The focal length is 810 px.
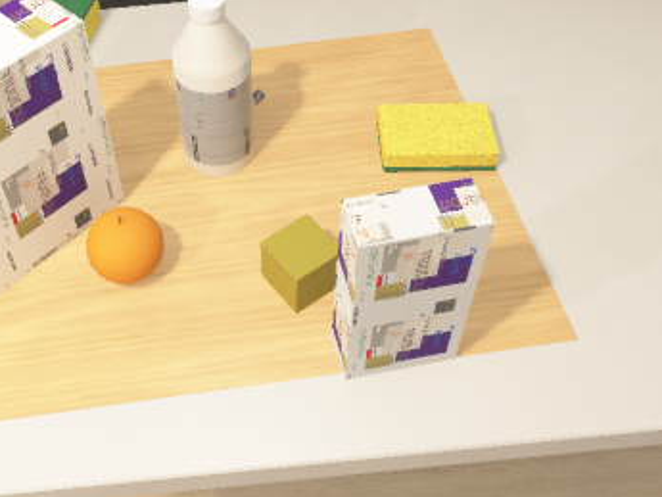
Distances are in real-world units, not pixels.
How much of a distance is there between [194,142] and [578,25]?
0.46 metres

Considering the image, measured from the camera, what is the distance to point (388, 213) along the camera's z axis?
0.52 meters

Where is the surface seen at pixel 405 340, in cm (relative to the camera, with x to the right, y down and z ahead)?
(5.3, 6.5, 60.8)

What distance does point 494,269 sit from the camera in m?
0.70

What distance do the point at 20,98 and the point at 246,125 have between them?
0.725 feet

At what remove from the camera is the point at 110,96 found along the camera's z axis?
812mm

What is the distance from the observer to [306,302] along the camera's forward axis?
0.66m

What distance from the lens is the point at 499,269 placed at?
0.70m

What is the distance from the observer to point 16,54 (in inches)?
21.12

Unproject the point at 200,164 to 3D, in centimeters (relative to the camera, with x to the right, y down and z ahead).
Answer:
(-12.2, -7.9, 74.2)

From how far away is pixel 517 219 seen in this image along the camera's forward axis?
73.6cm

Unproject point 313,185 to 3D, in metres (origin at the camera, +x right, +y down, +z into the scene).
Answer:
(-0.016, -0.059, 0.750)

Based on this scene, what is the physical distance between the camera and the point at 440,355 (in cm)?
64.0

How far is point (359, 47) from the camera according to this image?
2.861 feet
